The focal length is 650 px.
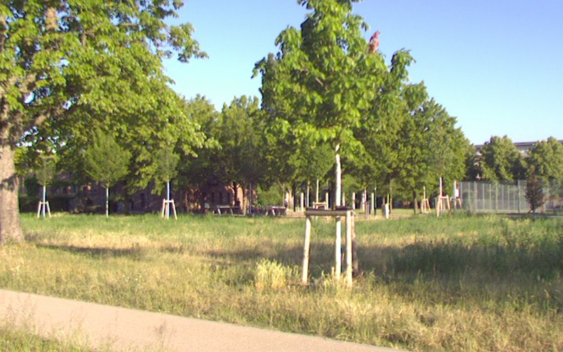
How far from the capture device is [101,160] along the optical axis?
44.7 metres

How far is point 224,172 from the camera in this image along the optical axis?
211 feet

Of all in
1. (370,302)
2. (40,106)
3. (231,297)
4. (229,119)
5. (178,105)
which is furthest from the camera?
(229,119)

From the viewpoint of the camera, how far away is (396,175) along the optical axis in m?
47.2

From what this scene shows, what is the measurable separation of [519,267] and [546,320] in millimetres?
3996

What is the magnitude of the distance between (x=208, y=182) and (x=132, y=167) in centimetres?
1565

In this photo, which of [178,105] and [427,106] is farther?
[178,105]

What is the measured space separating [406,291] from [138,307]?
12.4 ft

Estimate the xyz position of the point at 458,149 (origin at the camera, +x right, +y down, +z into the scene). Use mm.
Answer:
(12338, -1781, 45980)

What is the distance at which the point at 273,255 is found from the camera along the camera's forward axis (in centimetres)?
1503

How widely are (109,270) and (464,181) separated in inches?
1469

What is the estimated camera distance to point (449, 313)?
743 centimetres

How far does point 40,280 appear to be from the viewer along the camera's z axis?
1122 centimetres

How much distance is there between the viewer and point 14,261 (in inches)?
548

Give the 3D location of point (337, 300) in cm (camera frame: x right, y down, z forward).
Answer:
(70, 150, 813)

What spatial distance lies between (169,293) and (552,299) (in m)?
5.36

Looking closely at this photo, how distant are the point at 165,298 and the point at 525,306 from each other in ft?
15.2

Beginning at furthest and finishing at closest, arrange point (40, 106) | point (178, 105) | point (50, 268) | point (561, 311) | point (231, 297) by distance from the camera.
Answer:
point (40, 106) → point (178, 105) → point (50, 268) → point (231, 297) → point (561, 311)

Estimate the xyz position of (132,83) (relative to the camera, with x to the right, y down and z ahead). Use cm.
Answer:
(-306, -184, 1344)

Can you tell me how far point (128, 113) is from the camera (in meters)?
12.5

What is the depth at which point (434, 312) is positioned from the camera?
7.58 meters

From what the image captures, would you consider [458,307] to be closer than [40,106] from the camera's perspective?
Yes

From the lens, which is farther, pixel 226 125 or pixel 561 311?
pixel 226 125
